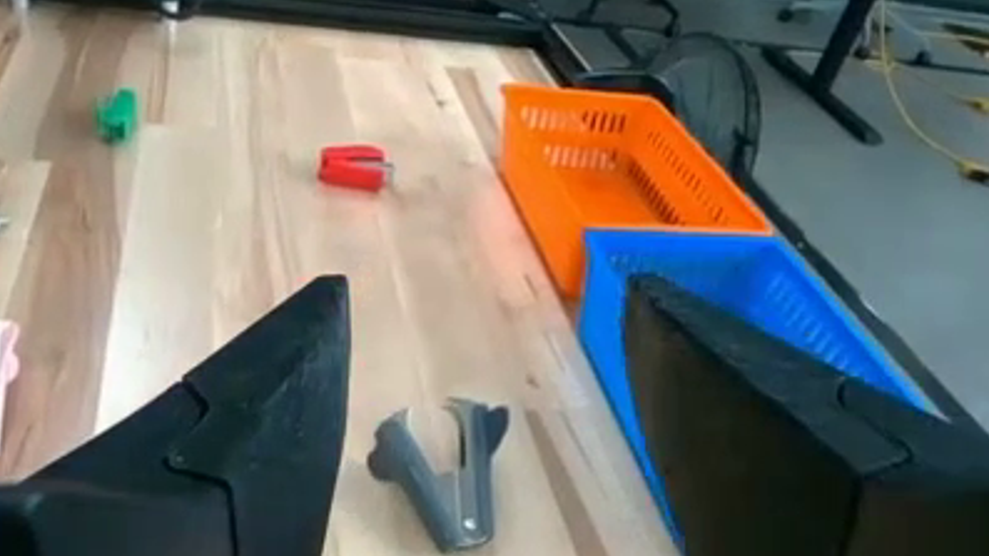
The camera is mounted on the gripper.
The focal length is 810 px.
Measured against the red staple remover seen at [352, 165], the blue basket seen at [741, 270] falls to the right in the image.
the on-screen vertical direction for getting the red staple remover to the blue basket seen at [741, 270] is down
